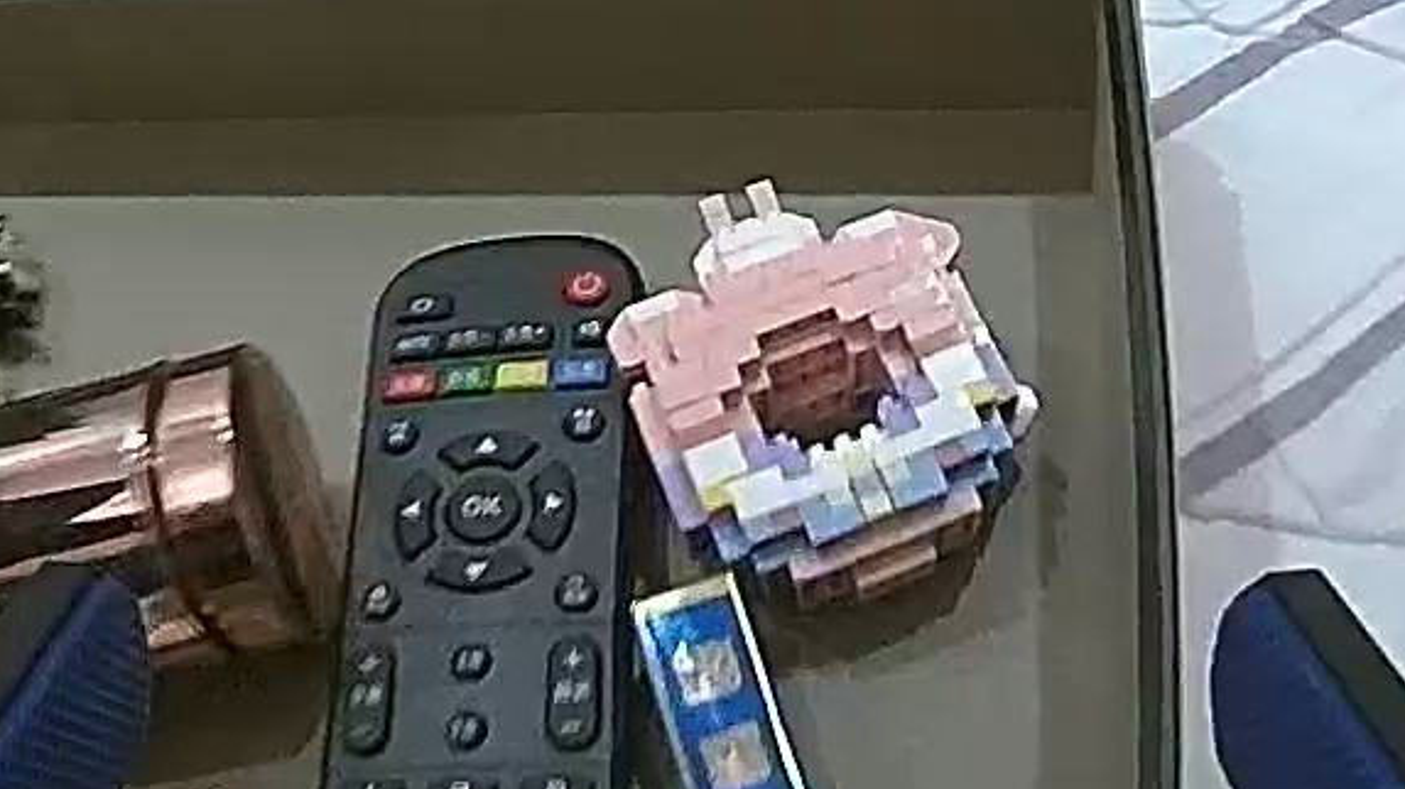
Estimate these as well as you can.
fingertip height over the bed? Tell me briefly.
The tips are 8.6 centimeters up.
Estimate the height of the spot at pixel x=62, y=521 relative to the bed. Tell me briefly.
Its height is 4.7 centimeters.
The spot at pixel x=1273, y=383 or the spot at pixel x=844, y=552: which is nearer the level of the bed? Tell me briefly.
The spot at pixel x=1273, y=383 is lower.
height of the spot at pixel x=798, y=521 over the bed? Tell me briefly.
It's 2.6 centimeters up.
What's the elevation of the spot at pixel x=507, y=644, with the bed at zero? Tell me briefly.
It's 1.9 centimeters up.
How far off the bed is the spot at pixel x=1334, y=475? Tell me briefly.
It's 0.0 centimeters up.
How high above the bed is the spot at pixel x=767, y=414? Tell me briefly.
Its height is 2.4 centimeters.
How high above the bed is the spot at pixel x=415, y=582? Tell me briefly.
Its height is 1.9 centimeters.
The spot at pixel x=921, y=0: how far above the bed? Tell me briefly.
Its height is 3.1 centimeters.
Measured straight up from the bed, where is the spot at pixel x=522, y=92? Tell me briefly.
Its height is 1.7 centimeters.
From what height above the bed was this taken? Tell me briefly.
It's 20.8 centimeters up.
